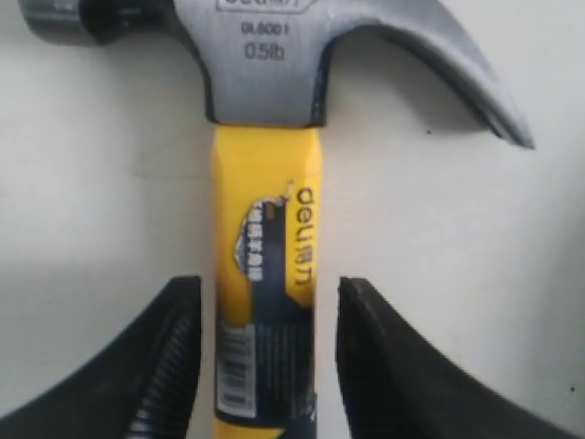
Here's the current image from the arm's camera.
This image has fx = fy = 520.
What lateral offset separates the hammer at [261, 16] from the gripper's fingertips? Reply in plain English. Answer: 0.1 inches to the left or so.
What's the camera's distance to the hammer at [261, 16]? Reply in plain English. Answer: I'd estimate 3.8 inches.
